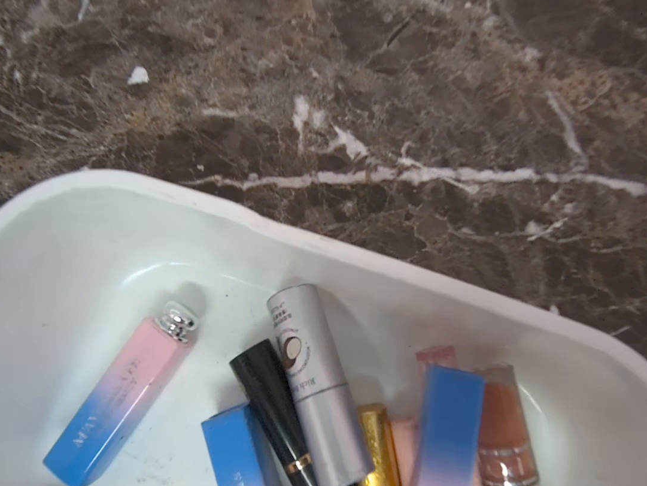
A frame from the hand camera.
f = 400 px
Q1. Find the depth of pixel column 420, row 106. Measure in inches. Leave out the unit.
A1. 8.1

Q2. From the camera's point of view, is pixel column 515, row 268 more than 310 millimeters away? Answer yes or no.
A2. no

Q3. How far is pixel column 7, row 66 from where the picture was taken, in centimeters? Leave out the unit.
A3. 22.0

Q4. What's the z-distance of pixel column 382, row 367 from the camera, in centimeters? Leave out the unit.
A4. 17.9

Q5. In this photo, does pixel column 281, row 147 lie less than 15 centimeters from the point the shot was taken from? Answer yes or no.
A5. no

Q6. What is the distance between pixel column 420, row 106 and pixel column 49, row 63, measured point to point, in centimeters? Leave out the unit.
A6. 19.0

